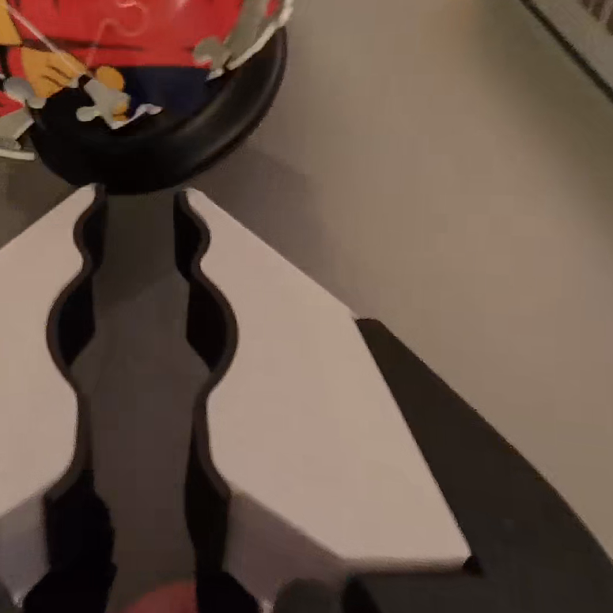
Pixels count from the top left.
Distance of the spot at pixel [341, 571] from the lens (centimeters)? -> Roughly 6.8 centimeters.
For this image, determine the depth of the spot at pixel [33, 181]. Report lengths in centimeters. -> The camera is 19.6 centimeters from the spot at pixel [33, 181].
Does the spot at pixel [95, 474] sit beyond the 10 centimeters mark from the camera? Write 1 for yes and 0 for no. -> 1
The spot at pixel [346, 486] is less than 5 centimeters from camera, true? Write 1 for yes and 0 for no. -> 0
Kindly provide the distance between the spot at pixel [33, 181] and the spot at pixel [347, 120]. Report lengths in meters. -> Around 0.102 meters.
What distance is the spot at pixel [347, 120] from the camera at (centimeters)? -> The depth is 18.8 centimeters.
